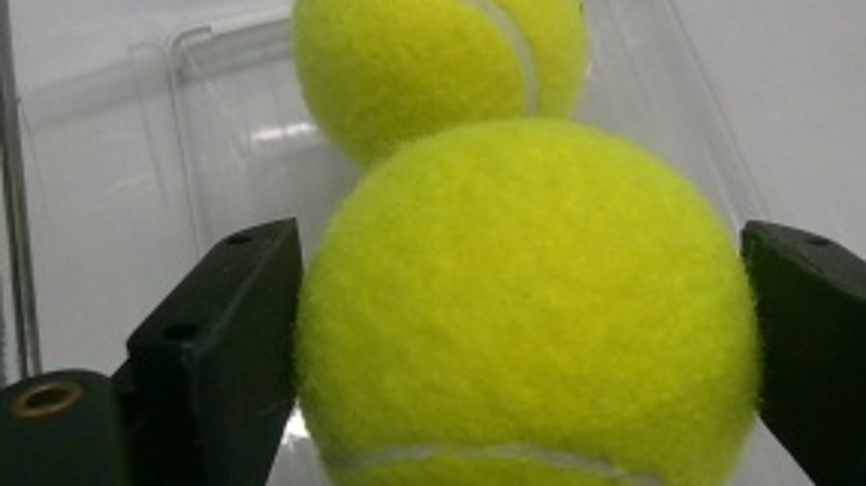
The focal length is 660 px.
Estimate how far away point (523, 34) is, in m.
0.12
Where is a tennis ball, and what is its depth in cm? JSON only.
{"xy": [439, 43], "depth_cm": 11.3}
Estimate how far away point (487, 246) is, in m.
0.07
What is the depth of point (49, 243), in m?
0.18
